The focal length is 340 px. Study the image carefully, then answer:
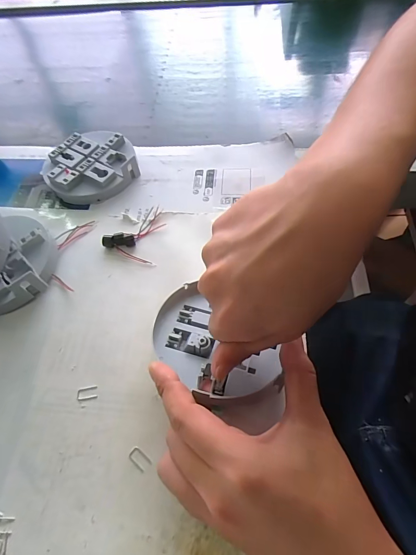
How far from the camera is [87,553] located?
220 millimetres

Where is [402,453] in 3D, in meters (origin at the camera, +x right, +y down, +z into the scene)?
(0.185, 0.168, 0.328)

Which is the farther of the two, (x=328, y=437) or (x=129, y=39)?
(x=129, y=39)

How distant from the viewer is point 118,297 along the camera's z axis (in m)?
0.316

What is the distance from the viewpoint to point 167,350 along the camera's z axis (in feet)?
0.850

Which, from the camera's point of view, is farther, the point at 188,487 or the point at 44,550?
the point at 44,550

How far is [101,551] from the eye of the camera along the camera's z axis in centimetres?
22.0

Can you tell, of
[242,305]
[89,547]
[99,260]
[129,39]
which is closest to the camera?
[242,305]

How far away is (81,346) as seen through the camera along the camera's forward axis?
11.55 inches

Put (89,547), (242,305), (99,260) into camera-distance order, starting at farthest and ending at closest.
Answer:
(99,260) → (89,547) → (242,305)

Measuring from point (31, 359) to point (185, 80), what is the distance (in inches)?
17.09

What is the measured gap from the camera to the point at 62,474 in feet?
0.804

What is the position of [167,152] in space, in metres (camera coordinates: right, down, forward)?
(-0.048, -0.150, 0.412)

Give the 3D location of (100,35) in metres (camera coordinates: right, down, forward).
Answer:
(-0.188, -0.423, 0.601)

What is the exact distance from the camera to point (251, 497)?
175 mm

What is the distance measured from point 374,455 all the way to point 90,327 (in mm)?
299

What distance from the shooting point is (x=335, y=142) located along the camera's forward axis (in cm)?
19.9

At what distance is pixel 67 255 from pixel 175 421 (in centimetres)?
21.1

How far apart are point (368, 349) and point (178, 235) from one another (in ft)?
0.802

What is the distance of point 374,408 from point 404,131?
11.13 inches

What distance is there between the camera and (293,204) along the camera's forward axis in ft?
0.608

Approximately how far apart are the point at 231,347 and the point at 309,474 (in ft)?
0.264

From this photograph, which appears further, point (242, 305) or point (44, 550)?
point (44, 550)
